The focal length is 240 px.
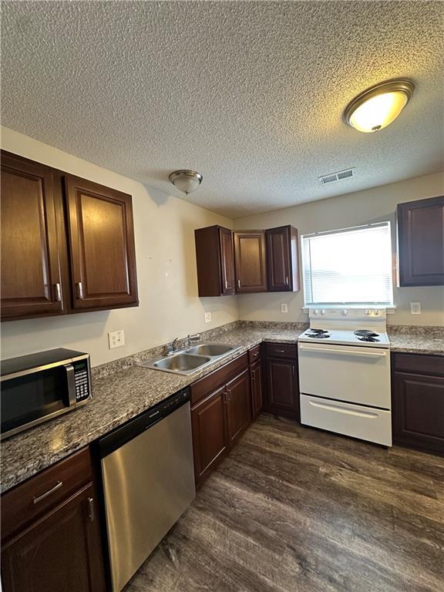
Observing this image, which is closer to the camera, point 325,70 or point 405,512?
point 325,70

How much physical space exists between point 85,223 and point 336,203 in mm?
2668

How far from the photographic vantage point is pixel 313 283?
308 cm

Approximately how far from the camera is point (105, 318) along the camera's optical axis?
1.86 meters

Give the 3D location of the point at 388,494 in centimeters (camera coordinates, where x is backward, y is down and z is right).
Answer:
(-169, 139, 117)

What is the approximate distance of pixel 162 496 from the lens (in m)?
1.41

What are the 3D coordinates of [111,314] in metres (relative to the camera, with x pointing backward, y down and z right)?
(-1.90, 0.14, -0.87)

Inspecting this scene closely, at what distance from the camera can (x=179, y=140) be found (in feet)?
5.21

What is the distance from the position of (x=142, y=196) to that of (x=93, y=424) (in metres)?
1.87

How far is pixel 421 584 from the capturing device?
3.87 ft

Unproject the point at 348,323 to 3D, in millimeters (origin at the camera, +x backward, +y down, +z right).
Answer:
(-2754, 313, 1450)

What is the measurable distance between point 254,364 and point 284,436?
2.42ft

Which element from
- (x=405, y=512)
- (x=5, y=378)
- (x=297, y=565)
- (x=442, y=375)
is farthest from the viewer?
(x=442, y=375)

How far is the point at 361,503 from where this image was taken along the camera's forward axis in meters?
1.63

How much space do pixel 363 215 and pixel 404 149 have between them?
89 centimetres

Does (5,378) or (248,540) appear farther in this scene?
(248,540)

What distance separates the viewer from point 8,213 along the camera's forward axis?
1.13 m

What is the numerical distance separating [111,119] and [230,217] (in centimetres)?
227

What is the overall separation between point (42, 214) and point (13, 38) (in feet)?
2.17

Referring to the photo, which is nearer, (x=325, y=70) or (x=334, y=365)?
(x=325, y=70)

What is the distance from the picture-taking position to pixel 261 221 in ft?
11.0

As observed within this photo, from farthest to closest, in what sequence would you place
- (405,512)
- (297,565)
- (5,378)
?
(405,512) > (297,565) > (5,378)

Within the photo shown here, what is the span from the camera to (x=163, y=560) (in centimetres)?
135
